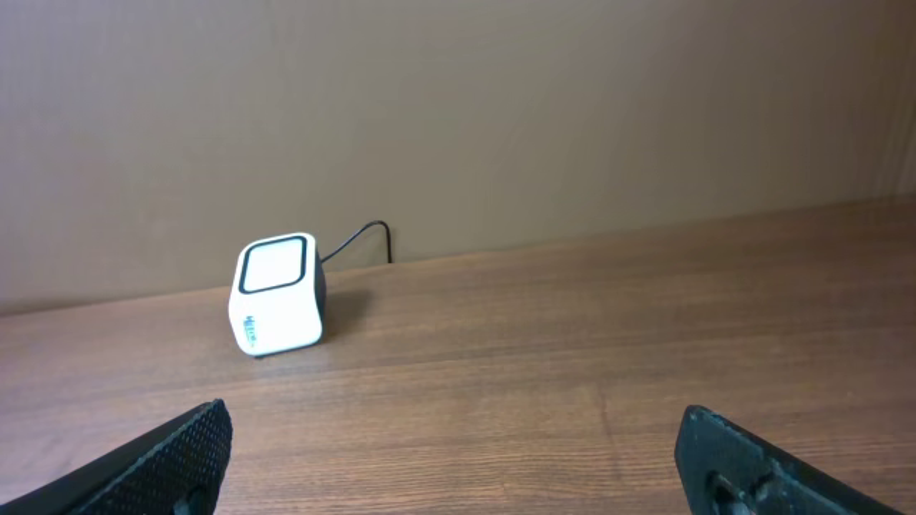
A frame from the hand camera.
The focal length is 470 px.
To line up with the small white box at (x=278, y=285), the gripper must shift left.
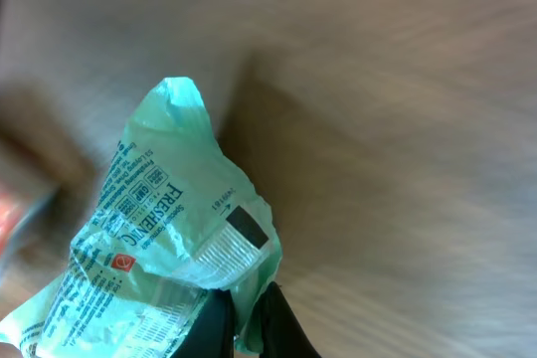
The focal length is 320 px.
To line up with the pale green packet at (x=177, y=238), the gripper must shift left.
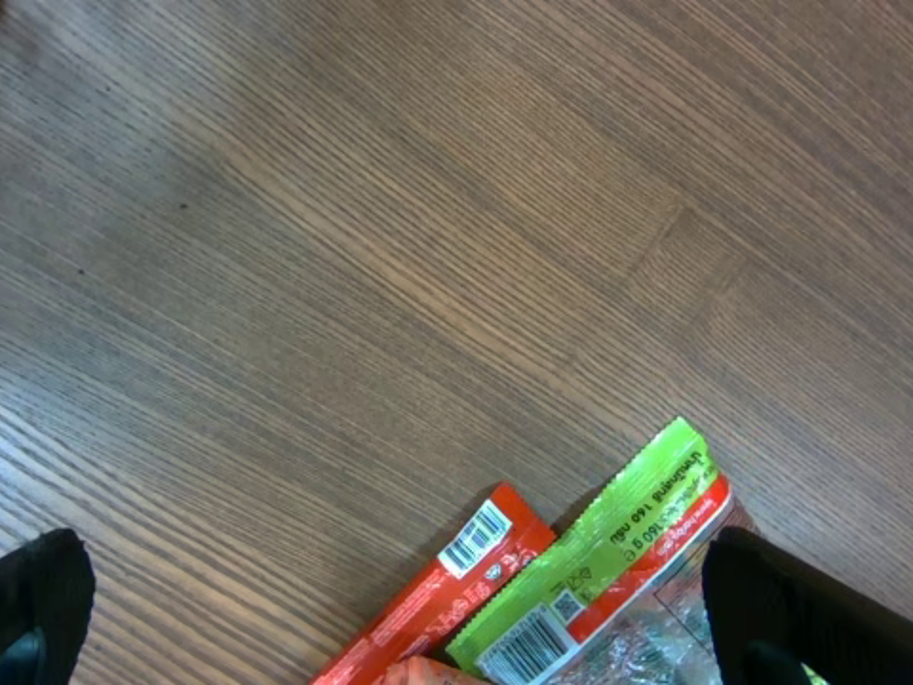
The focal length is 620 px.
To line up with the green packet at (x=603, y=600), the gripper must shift right.
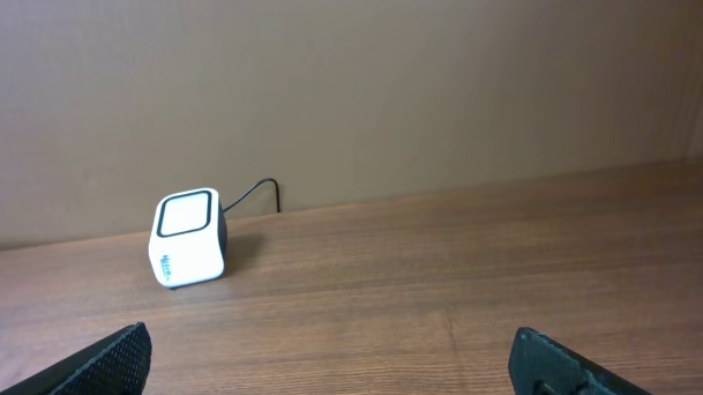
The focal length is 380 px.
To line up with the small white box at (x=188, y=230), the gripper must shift left.
